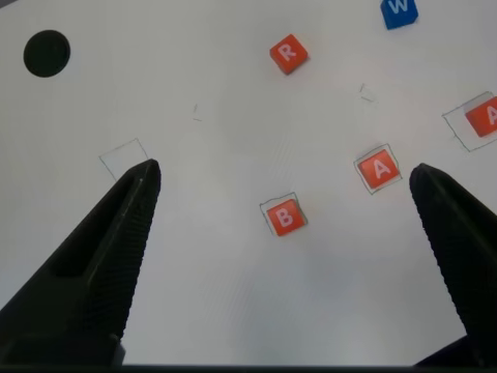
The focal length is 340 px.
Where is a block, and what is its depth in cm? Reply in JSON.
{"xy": [289, 55], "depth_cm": 35.5}
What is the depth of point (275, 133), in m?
0.364
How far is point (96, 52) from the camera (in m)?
0.391
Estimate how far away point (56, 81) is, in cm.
39.1
